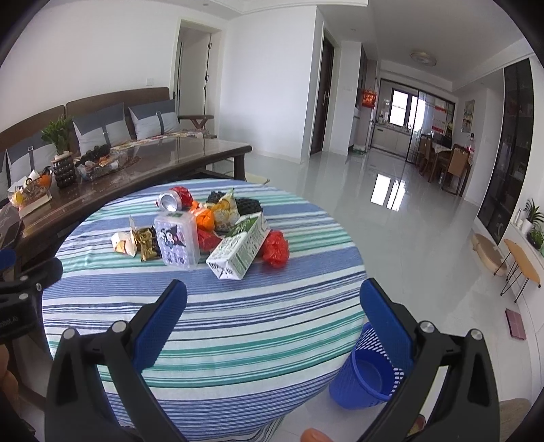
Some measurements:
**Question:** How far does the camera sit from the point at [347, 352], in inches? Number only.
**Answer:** 8.2

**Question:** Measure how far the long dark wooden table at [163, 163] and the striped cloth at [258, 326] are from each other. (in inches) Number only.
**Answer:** 28.2

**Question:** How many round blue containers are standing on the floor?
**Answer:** There is one round blue container on the floor.

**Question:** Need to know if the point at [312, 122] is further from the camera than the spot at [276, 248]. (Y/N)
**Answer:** Y

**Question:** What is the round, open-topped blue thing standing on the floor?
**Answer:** It is a plastic basket or bin.

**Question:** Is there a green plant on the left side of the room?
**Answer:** Yes, there is.

